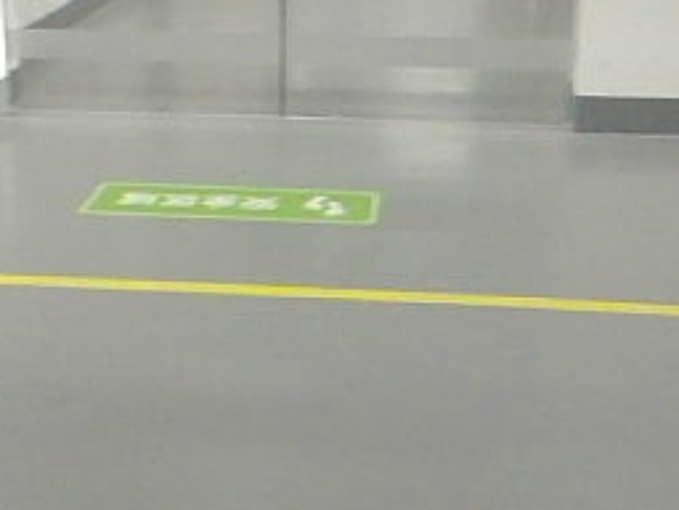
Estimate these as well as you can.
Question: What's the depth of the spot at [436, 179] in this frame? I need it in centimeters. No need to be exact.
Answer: Around 356 centimeters

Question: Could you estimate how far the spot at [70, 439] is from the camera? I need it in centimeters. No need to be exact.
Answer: Around 213 centimeters

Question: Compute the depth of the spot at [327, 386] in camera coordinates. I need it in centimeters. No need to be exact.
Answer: Around 234 centimeters

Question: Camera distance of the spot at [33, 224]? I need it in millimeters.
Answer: Around 3187 millimeters

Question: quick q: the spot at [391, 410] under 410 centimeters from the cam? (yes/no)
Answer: Yes

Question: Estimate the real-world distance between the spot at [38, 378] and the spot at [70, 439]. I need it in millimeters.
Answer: Around 249 millimeters

